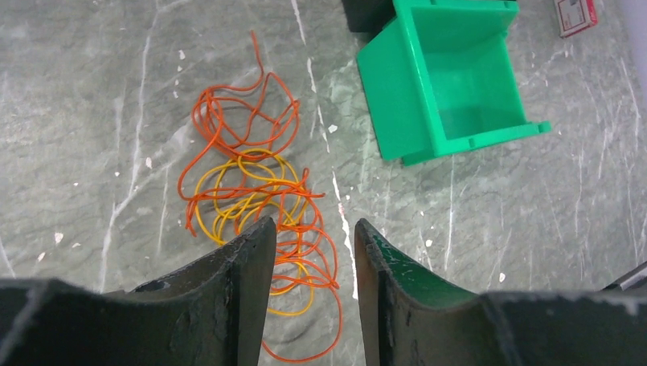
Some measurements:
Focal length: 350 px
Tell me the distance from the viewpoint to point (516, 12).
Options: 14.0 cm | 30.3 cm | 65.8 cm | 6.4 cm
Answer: 30.3 cm
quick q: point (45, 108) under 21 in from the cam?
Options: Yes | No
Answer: Yes
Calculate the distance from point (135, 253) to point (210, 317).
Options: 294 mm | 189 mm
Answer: 189 mm
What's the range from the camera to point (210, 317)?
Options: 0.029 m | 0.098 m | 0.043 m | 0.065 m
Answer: 0.065 m
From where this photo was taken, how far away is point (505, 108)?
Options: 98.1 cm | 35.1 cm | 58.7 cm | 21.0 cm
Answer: 35.1 cm
